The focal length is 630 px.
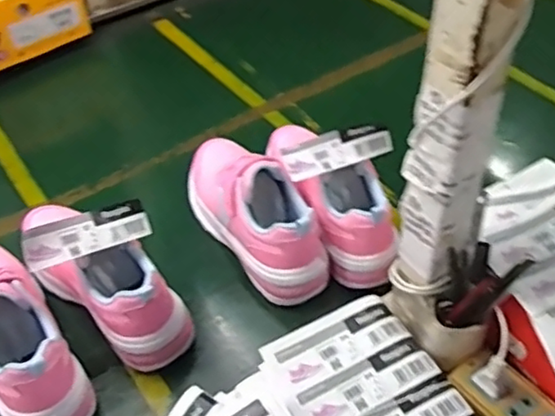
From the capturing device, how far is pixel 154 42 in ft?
3.64

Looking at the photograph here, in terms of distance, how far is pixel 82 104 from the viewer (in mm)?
1082

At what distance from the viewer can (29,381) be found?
546mm

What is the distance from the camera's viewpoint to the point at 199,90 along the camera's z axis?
3.555 feet

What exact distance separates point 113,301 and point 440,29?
375 mm

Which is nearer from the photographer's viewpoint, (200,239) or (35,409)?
(35,409)

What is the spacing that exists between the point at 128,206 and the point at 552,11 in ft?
2.79

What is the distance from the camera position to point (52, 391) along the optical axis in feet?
1.85

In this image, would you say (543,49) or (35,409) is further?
(543,49)

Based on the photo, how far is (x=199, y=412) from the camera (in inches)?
21.25

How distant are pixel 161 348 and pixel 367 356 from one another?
0.20 meters

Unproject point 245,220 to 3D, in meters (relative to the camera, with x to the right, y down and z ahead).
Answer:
(-0.035, 0.013, 0.682)

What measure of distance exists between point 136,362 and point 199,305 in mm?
117

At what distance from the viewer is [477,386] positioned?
1.833 feet

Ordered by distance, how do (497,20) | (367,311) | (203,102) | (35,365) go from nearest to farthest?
(497,20) < (35,365) < (367,311) < (203,102)

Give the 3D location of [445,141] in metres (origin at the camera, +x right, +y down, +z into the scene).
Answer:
(0.122, -0.048, 0.462)

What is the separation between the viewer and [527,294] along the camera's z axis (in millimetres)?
533

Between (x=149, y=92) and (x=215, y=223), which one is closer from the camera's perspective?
(x=215, y=223)

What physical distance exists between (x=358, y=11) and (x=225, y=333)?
77.4 centimetres

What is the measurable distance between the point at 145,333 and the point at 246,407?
0.451 feet

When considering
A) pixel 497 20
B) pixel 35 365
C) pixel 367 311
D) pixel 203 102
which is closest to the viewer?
pixel 497 20

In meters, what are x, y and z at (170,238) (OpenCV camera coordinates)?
(-0.137, 0.039, 0.801)

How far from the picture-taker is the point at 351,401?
1.813 ft
